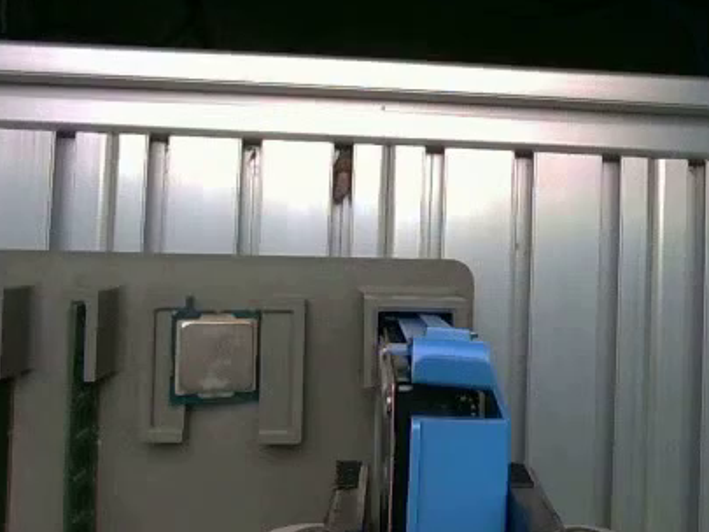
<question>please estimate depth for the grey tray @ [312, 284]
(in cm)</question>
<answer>~29.2 cm</answer>
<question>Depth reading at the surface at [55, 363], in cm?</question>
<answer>~29.4 cm</answer>
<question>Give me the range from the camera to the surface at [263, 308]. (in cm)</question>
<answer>~28.5 cm</answer>
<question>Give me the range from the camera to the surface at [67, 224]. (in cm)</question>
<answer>~30.4 cm</answer>
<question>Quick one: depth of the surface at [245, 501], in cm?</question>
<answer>~29.4 cm</answer>
